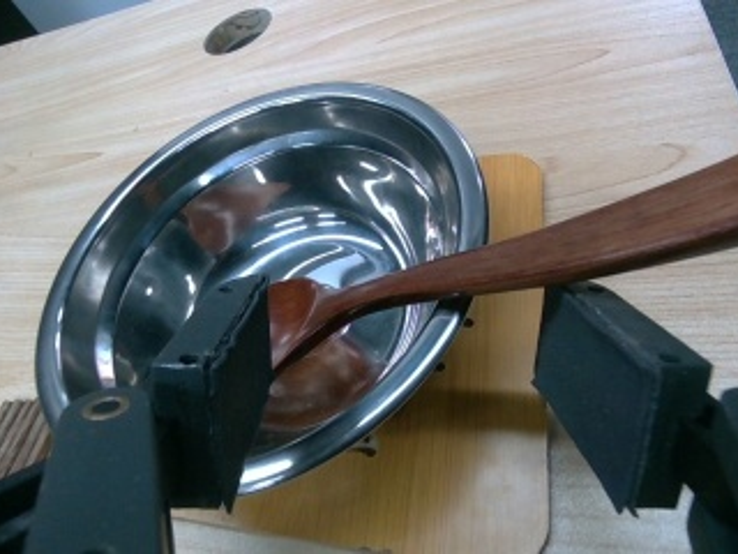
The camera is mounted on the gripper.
In this image, the depth of the dark wooden spoon @ (520, 248) is roughly 8.1 centimeters.
The shiny steel bowl @ (162, 208) is at a depth of 18.1 centimeters.
From the lens, pixel (220, 56) is about 31.8 centimeters away.
Looking at pixel (312, 201) and pixel (229, 79), the camera sits closer to pixel (312, 201).
From the shiny steel bowl @ (162, 208) to pixel (614, 45) it is 19.7 centimeters.
The dark wooden spoon @ (520, 248) and pixel (681, 45) sit about 18.2 centimeters from each other.
In the comparison between pixel (681, 45) and pixel (669, 453), the closer to the camera is pixel (669, 453).
